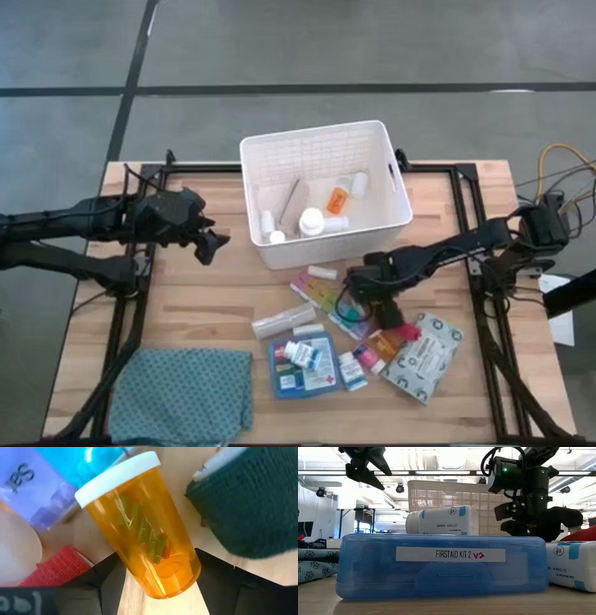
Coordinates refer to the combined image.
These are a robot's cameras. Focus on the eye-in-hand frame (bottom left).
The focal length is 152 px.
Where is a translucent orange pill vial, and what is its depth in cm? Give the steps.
Pixel: (141, 531)
Opposite edges: (112, 468), (175, 595)
Apparent span = √((175 - 112)² + (595 - 468)²) = 142 px
Real span ≈ 7.4 cm
Depth = focal length · real span / apparent span = 152 · 7.4 / 142 = 7.9 cm
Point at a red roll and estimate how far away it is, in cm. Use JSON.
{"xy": [55, 569], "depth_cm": 9.1}
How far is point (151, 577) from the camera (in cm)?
8.4
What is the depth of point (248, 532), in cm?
7.5
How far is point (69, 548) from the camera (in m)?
0.10
